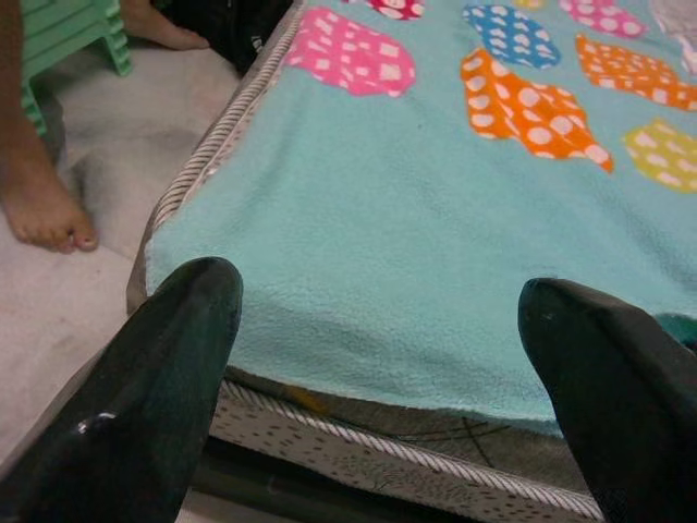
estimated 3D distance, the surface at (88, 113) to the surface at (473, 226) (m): 0.840
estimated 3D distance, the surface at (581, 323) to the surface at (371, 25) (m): 0.419
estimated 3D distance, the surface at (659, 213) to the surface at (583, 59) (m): 0.257
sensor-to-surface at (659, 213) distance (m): 0.341
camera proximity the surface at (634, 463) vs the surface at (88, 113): surface at (634, 463)
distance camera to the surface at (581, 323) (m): 0.077
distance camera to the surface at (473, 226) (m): 0.281
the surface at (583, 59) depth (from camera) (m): 0.506
